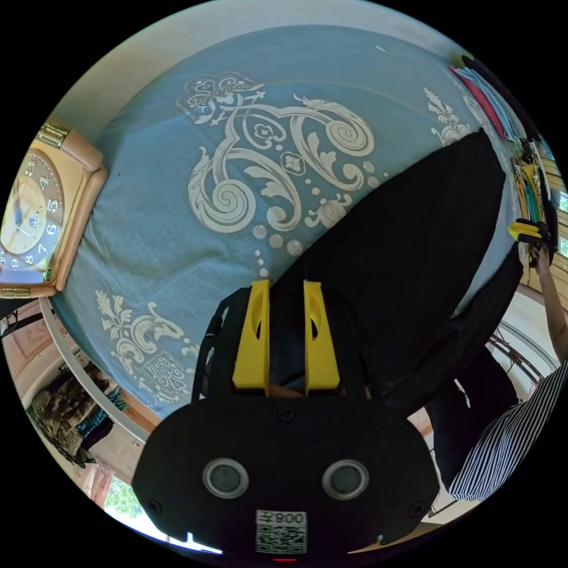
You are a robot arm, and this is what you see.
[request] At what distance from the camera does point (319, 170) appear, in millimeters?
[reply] 170 millimeters.
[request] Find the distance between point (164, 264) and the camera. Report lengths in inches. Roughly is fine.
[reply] 8 inches.
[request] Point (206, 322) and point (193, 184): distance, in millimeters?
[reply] 192 millimeters.
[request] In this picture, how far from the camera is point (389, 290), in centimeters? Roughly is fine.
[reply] 21 centimeters.
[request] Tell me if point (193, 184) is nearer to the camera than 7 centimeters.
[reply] No.
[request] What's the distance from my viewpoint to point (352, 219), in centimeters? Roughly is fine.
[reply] 19 centimeters.
